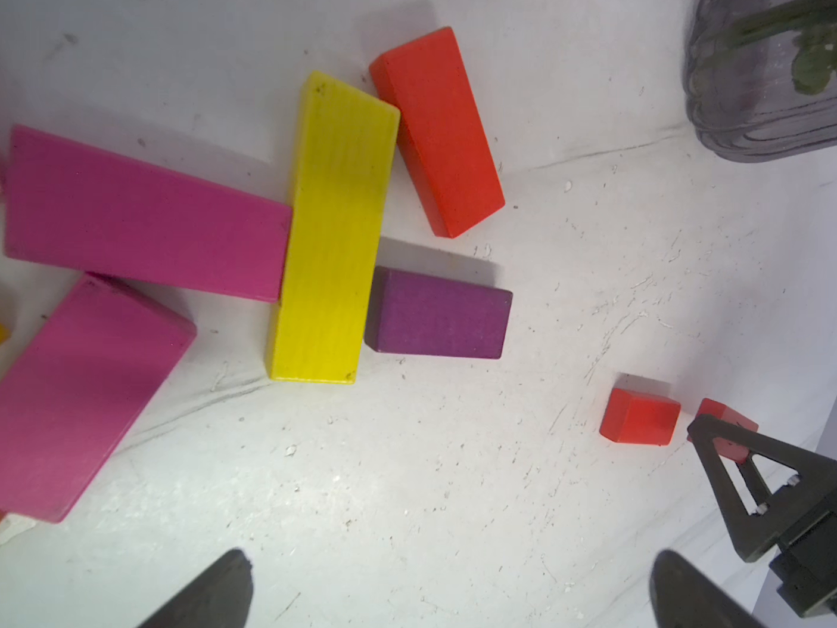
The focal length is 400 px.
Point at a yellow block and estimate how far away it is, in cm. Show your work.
Location: (336, 229)
Edge pixels: (290, 225), (379, 238)
Span in pixels = √((379 − 290)² + (238 − 225)²) = 90 px
True span ≈ 2.8 cm
Depth = focal length × true span / span in pixels = 400 × 2.8 / 90 = 12.4 cm
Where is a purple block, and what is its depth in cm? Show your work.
Location: (441, 315)
Edge pixels: (430, 355), (445, 279)
Span in pixels = √((445 − 430)² + (355 − 279)²) = 77 px
True span ≈ 2.9 cm
Depth = focal length × true span / span in pixels = 400 × 2.9 / 77 = 15.1 cm
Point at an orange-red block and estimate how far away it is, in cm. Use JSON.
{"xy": [436, 131], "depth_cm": 14.0}
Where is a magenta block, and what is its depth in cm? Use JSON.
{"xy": [148, 213], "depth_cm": 10.3}
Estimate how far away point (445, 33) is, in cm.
13.3
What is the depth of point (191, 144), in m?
0.116
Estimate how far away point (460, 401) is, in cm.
18.9
